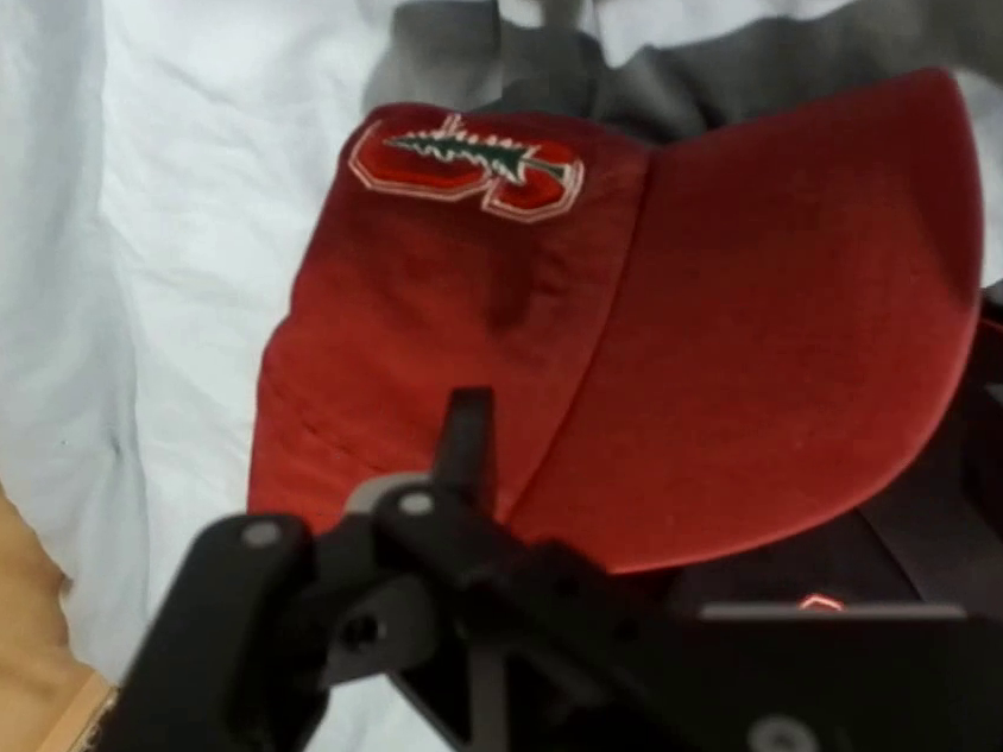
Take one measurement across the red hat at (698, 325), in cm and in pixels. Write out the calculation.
Real size ≈ 15.5 cm
Edges: (265, 353), (976, 308)
Size in the image = sqrt((976 - 265)^2 + (353 - 308)^2) = 712 px
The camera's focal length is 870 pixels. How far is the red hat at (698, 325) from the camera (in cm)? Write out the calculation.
Distance = focal length * real size / size in the image = 870 * 15.5 / 712 = 18.9 cm
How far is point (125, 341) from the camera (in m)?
0.446
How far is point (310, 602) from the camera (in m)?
0.107
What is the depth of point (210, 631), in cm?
9.1
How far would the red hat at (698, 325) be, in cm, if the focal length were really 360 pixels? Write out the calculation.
Distance = focal length * real size / size in the image = 360 * 15.5 / 712 = 7.8 cm
